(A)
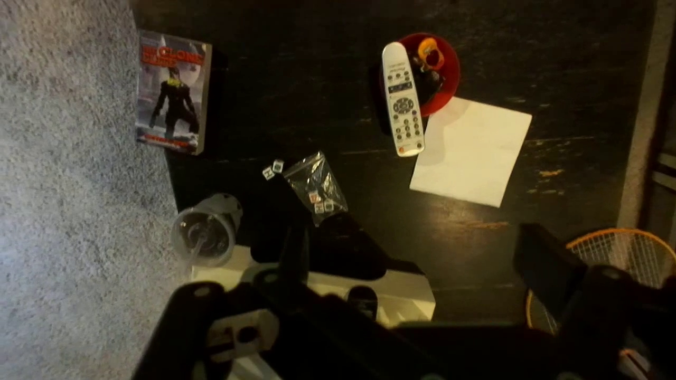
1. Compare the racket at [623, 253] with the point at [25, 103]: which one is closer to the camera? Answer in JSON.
{"answer": "racket at [623, 253]"}
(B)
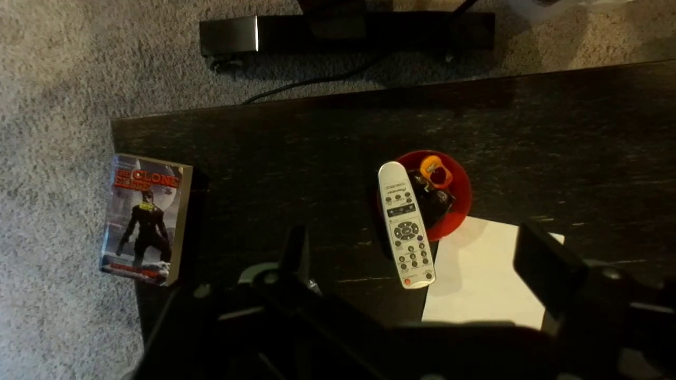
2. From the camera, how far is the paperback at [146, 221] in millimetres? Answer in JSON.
{"answer_mm": 552}
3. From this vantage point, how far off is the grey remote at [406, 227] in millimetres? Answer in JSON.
{"answer_mm": 480}
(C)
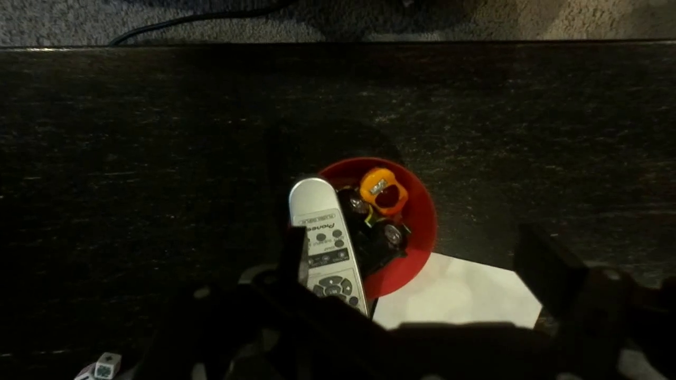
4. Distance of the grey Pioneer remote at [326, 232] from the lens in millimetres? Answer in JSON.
{"answer_mm": 283}
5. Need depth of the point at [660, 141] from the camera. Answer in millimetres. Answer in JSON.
{"answer_mm": 355}
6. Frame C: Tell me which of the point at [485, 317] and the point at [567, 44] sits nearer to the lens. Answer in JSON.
{"answer": "point at [567, 44]"}
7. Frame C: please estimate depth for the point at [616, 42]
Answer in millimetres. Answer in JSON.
{"answer_mm": 333}
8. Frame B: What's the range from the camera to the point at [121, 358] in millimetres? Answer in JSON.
{"answer_mm": 1069}
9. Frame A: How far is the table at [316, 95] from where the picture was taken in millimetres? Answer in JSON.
{"answer_mm": 638}
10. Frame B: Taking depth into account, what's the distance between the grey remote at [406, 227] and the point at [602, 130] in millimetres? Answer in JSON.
{"answer_mm": 292}
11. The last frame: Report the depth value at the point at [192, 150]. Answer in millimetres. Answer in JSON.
{"answer_mm": 329}
